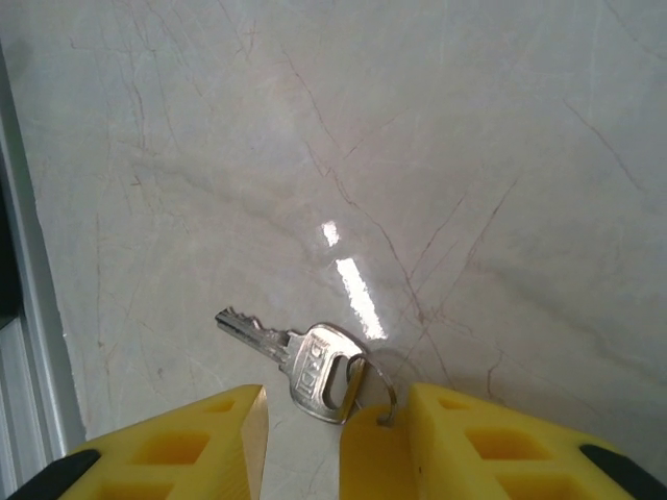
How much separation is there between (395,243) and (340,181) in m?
0.02

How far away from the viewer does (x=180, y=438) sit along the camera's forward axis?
7.1cm

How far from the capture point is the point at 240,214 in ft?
0.42

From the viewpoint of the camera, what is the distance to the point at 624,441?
0.254 feet

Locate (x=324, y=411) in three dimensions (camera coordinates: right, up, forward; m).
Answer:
(-0.001, -0.043, 0.109)

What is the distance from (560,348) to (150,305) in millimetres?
129

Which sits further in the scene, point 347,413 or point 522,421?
point 347,413

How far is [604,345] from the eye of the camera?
0.08 m

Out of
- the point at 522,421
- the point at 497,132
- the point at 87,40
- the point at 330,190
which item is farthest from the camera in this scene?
the point at 87,40

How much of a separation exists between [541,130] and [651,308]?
0.04 meters

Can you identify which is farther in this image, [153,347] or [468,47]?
[153,347]

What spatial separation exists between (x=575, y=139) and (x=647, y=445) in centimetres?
6.0

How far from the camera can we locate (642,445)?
76mm

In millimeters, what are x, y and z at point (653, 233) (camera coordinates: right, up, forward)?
(61, 3, 77)

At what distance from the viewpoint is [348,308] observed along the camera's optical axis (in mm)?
108

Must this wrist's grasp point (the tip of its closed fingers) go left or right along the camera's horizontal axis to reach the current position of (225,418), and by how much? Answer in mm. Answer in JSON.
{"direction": "left", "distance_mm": 20}

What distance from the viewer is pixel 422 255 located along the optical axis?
0.10 m

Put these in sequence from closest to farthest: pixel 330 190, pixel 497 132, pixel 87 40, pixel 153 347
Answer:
pixel 497 132, pixel 330 190, pixel 153 347, pixel 87 40

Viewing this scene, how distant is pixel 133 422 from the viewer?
0.15 m

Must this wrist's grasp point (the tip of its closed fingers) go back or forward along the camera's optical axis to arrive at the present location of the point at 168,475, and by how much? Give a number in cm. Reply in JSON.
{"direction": "back", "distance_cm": 3.5}

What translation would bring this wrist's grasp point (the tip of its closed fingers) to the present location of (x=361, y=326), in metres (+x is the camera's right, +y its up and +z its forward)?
(0.007, 0.016, 0.013)

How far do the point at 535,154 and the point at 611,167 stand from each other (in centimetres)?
1.4

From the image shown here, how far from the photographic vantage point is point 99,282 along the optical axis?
16.4cm

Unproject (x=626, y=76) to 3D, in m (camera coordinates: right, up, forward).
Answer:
(0.059, 0.034, 0.080)

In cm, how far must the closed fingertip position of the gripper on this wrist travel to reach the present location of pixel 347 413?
1.5

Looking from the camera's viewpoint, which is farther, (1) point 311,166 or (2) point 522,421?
(1) point 311,166

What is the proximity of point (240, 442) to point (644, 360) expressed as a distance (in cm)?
7.6
